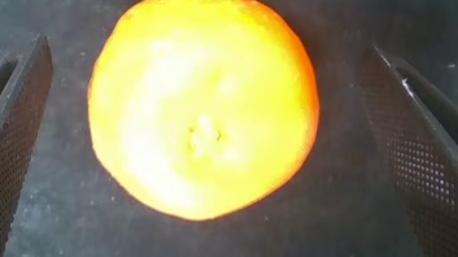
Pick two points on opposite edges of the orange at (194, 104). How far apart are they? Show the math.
True size ≈ 6.9 cm
Endpoints: (88, 104), (318, 104)
Apparent size = 318 − 88 = 230 px
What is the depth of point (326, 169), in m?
0.181
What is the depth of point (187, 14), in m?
0.117
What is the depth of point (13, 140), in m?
0.099
